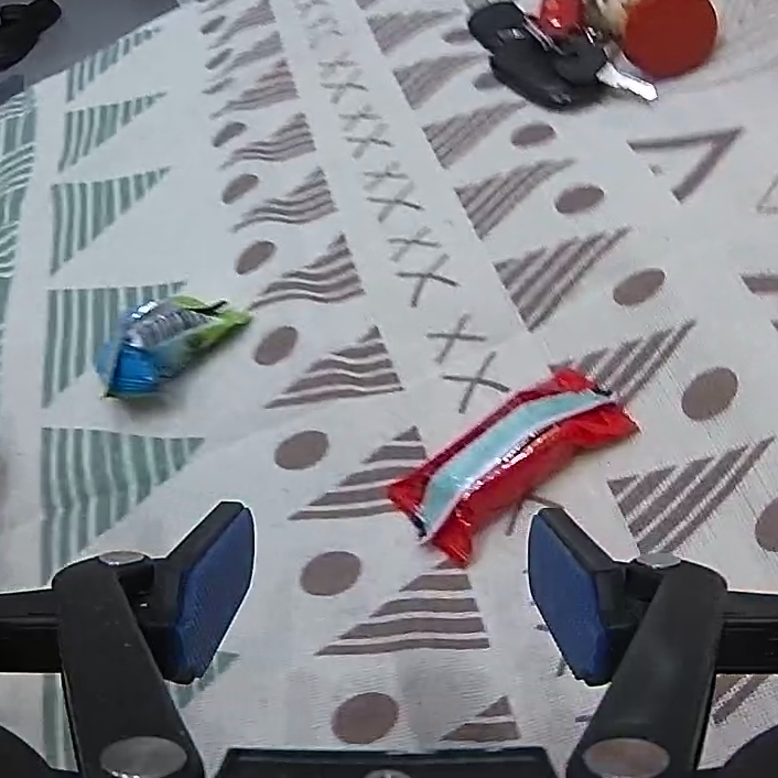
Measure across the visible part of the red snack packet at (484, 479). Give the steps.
Actual size ≈ 6.7 cm
Opposite edges: (419, 530), (601, 390)
Size in pixels = √((601 − 419)² + (530 − 390)²) = 230 px
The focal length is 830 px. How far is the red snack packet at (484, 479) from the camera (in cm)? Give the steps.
Depth = focal length × actual size ÷ size in pixels = 830 × 6.7 ÷ 230 = 24.2 cm
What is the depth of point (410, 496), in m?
0.242
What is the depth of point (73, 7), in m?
1.834
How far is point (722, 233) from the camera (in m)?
0.260
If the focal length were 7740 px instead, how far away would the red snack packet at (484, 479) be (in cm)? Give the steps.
Depth = focal length × actual size ÷ size in pixels = 7740 × 6.7 ÷ 230 = 225.5 cm
